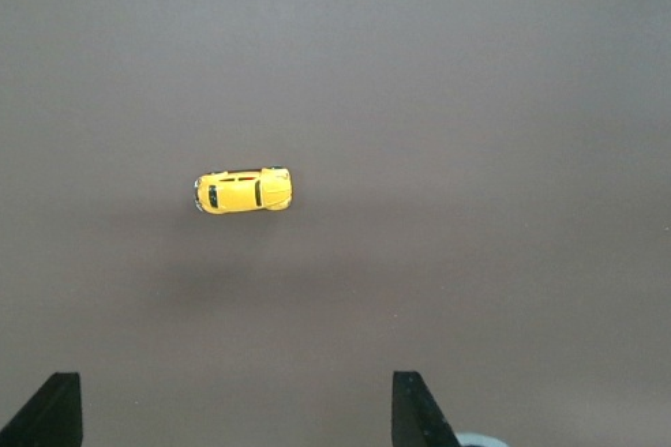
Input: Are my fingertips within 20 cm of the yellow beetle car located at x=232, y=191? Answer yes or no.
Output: No
